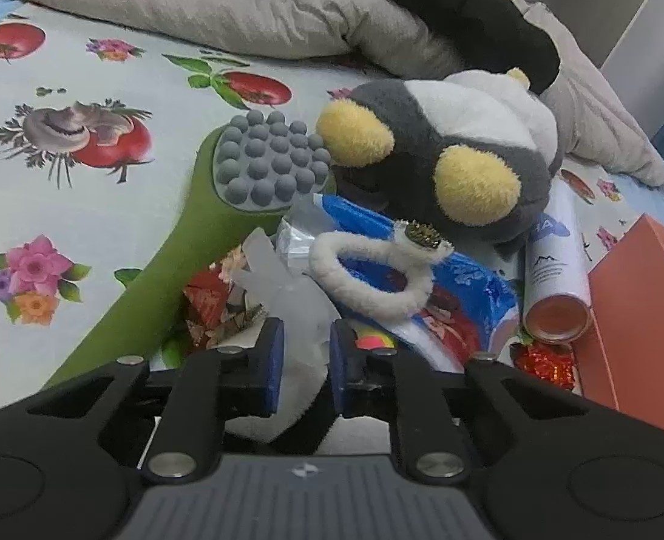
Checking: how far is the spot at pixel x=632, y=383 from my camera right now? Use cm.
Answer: 28.7 cm
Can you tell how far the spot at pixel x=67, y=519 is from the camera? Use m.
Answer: 0.045 m
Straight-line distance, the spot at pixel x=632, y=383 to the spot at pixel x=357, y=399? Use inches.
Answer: 11.7 in
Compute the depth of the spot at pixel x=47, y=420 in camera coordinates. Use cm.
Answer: 6.4 cm
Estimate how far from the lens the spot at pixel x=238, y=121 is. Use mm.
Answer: 291 mm
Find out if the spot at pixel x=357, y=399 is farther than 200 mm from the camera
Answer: no
